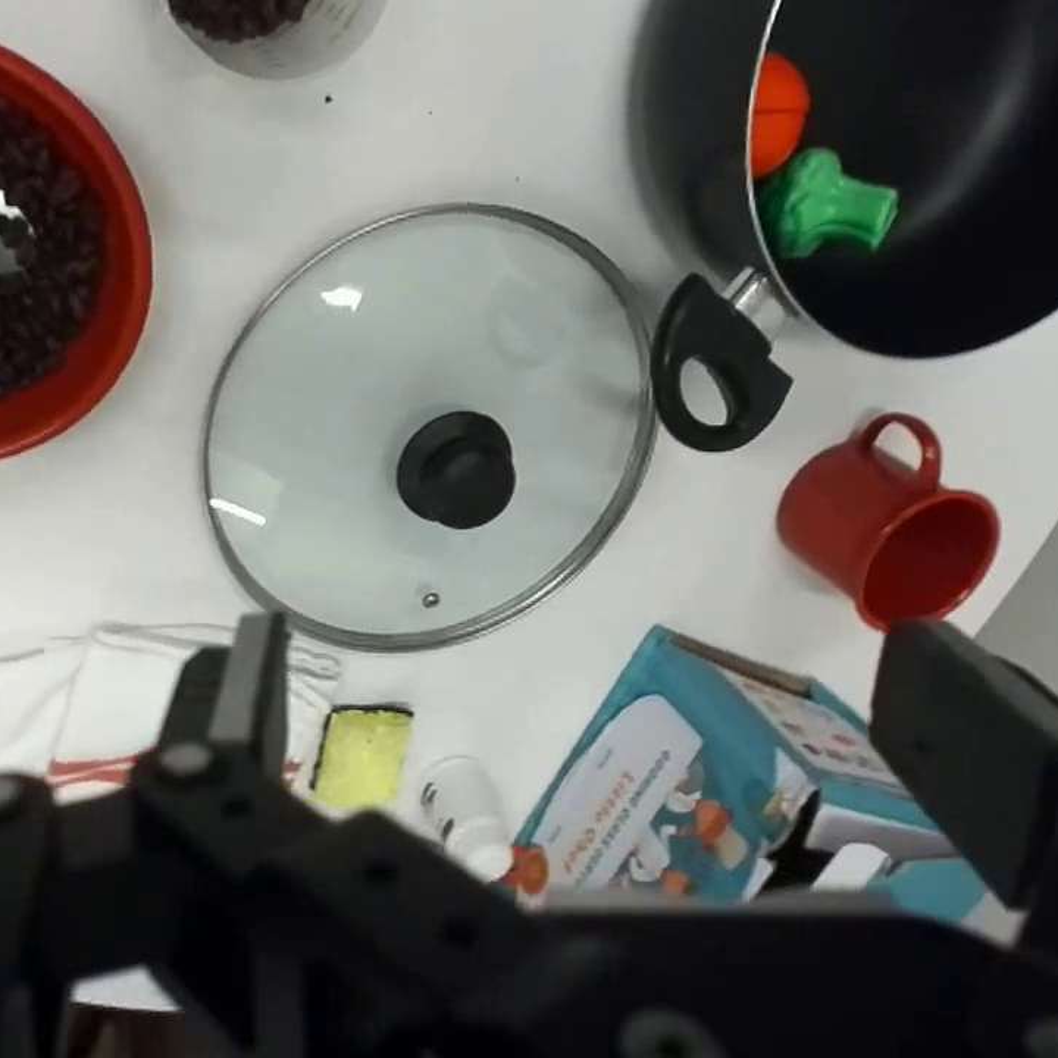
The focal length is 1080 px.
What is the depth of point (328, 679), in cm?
61.1
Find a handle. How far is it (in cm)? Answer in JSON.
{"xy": [709, 332], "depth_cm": 46.5}
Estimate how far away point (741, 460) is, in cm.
62.6
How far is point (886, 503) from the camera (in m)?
0.59
